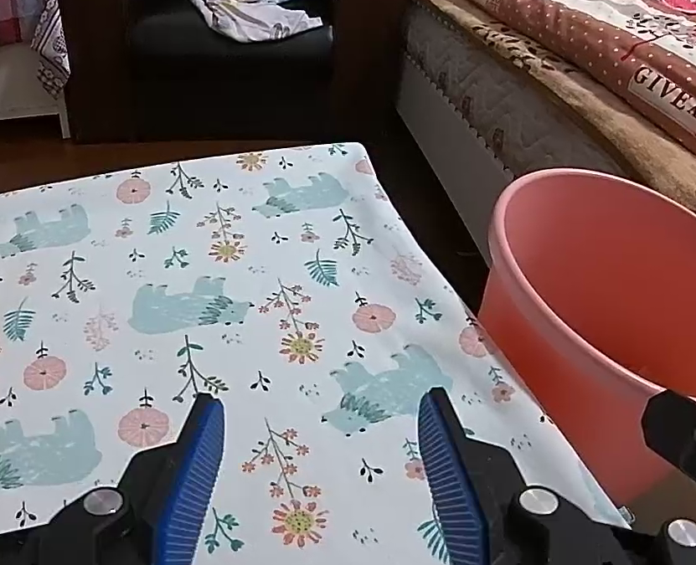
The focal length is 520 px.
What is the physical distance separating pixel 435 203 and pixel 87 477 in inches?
45.18

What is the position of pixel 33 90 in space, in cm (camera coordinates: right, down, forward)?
(-90.1, -55.3, 121.3)

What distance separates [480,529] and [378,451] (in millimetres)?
142

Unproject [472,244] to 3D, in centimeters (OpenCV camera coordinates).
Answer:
(27.8, -8.3, 112.5)

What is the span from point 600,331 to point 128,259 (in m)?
0.379

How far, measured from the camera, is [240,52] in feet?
3.824

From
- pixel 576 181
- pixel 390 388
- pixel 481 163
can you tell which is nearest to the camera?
pixel 390 388

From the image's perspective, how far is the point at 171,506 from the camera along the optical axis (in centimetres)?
7.8

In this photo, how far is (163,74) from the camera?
1.197 metres

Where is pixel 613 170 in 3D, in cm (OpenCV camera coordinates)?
(33.1, -13.7, 56.9)

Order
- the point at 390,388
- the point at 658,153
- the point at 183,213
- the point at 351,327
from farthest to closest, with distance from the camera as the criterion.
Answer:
the point at 658,153, the point at 183,213, the point at 351,327, the point at 390,388

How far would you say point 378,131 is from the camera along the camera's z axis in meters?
1.424

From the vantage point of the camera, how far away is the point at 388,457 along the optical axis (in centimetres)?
21.2

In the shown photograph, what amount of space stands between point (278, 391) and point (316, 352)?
0.030 metres

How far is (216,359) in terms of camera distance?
0.792 feet

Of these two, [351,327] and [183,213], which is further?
[183,213]

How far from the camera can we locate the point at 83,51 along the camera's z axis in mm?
1120

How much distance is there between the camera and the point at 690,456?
11.3 centimetres

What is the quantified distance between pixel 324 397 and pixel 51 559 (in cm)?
17.7

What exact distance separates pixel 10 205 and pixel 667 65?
0.726m

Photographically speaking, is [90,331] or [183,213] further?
[183,213]

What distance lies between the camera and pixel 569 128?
654mm
